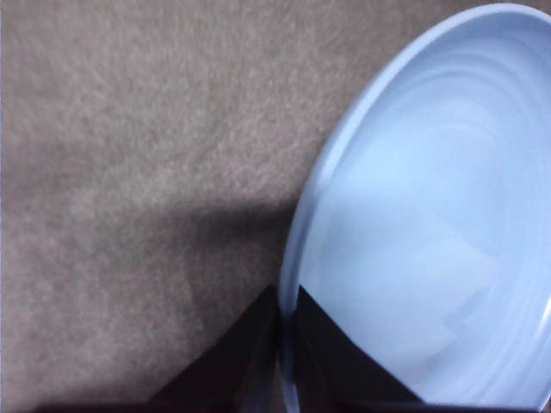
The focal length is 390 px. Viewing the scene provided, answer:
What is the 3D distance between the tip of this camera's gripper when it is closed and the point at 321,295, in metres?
0.02

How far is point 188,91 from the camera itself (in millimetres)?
143

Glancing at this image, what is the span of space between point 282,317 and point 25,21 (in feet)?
0.39

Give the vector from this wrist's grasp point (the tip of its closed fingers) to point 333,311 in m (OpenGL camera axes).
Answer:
(0.018, -0.010, -0.019)

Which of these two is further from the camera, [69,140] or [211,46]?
[211,46]

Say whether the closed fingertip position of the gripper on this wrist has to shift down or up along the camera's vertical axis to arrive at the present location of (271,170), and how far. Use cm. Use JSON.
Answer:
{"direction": "up", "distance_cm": 4.4}

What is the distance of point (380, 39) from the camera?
0.18 metres

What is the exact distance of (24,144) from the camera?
119mm

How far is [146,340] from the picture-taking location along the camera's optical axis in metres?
0.14

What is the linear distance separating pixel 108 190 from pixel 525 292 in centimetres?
20.7

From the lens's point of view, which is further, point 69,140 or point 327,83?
point 327,83

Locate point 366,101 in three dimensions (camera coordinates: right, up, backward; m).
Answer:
(0.024, 0.030, -0.110)

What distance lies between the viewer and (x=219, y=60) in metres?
0.15

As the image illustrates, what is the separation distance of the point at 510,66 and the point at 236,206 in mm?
131

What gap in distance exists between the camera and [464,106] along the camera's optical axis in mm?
170

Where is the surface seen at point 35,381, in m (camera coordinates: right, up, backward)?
(-0.078, -0.056, -0.122)

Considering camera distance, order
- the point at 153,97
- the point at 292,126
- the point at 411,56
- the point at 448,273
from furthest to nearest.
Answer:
1. the point at 448,273
2. the point at 292,126
3. the point at 153,97
4. the point at 411,56

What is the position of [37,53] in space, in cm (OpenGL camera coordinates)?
(-7.6, 4.7, -12.1)

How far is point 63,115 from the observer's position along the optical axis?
12.4 cm

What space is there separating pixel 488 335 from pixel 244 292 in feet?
0.42

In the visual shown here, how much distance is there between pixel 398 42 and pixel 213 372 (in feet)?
0.55

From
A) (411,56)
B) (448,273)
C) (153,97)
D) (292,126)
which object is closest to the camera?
(411,56)

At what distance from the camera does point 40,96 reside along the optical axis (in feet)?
0.40

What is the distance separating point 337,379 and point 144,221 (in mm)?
90

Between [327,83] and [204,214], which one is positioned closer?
[204,214]

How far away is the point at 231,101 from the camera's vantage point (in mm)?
151

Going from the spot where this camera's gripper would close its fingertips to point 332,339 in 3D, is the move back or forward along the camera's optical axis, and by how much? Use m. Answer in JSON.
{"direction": "back", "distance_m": 0.037}
